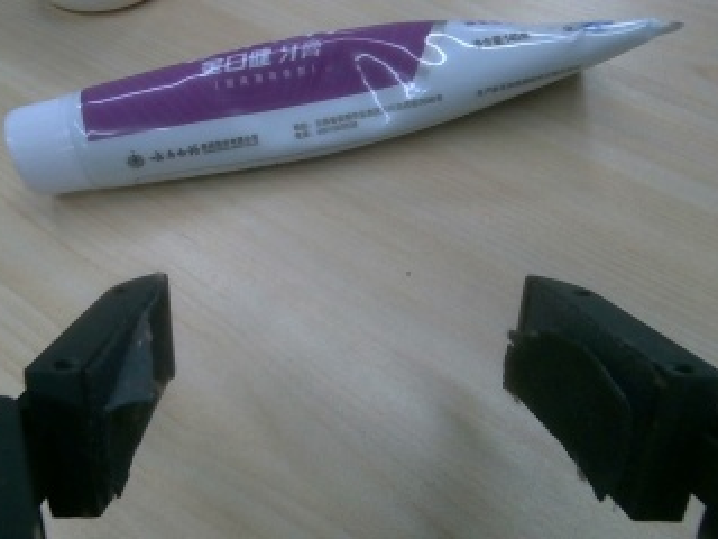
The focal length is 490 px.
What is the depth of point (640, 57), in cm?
18.0
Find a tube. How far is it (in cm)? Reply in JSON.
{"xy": [306, 95], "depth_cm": 14.6}
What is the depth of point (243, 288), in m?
0.14
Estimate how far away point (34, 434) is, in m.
0.06
